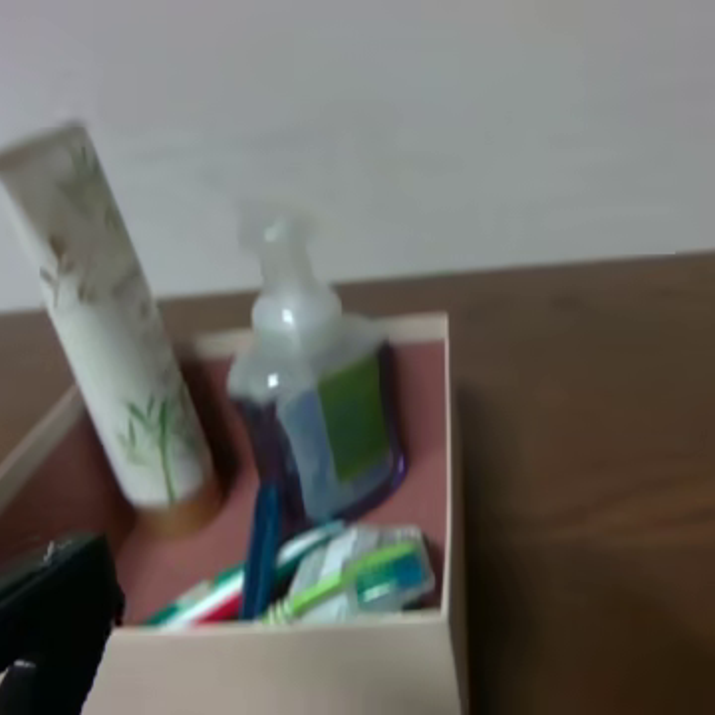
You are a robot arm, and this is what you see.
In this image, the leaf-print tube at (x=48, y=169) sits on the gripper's left.
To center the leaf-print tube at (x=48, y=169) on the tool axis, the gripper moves 0.152 m left and 0.031 m up.
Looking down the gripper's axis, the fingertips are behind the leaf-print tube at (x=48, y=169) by 0.197 m.
